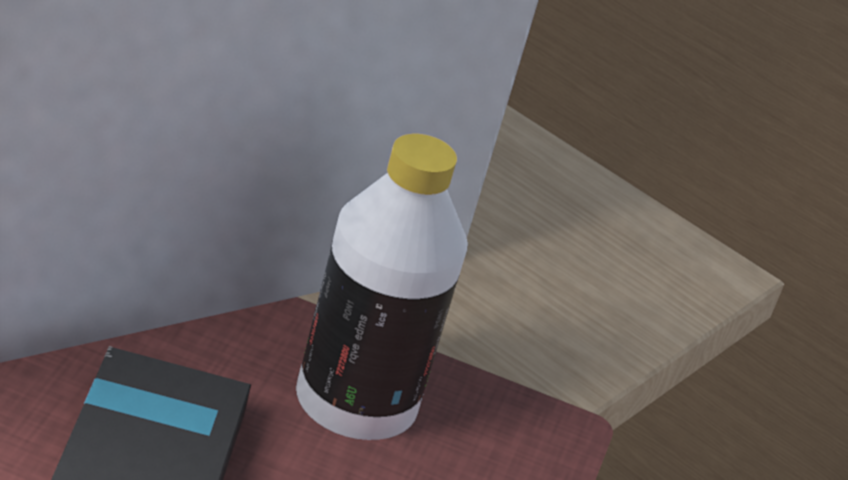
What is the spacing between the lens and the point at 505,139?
121.9 cm

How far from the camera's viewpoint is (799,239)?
8.390 feet

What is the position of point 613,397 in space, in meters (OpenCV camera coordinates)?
(0.099, 0.083, 1.041)

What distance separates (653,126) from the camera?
270.1cm

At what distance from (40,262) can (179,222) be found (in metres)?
0.073

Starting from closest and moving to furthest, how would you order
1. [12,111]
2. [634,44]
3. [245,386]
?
[12,111]
[245,386]
[634,44]

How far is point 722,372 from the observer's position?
2.292 m

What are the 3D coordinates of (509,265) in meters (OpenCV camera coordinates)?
(0.048, 0.014, 1.114)

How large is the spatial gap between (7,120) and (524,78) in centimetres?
189.4

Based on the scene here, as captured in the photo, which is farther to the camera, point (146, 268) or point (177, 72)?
point (146, 268)

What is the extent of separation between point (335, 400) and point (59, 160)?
0.584ft

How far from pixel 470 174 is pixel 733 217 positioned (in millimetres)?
1544

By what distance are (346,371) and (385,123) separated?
13.5cm

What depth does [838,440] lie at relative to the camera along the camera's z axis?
224.0cm

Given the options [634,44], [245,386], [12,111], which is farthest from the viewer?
[634,44]

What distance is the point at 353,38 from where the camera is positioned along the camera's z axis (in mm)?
953

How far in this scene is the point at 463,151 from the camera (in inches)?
41.35

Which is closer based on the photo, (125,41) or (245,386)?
(125,41)

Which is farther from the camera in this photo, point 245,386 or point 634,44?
point 634,44

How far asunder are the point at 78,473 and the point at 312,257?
0.677 feet

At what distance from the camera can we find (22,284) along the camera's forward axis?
931 mm

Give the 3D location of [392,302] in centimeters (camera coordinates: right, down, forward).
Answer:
(-1.5, 2.9, 91.9)

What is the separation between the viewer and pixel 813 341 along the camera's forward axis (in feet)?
7.819
